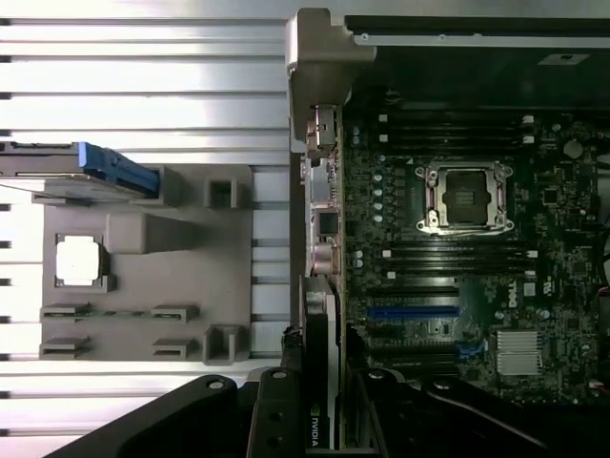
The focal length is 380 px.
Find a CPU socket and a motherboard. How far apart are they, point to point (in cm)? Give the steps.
CPU socket: at (464, 191), depth ≈ 38.6 cm
Motherboard: at (471, 226), depth ≈ 38.5 cm
Offset across the image ≈ 3.7 cm
Depth offset = 38.6 - 38.5 = 0.1 cm
Distance = √(offset across the image² + depth offset²) = √(3.7² + 0.1²) = 3.7 cm
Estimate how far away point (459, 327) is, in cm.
38.6
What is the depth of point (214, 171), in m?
0.400
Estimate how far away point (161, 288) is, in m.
0.396
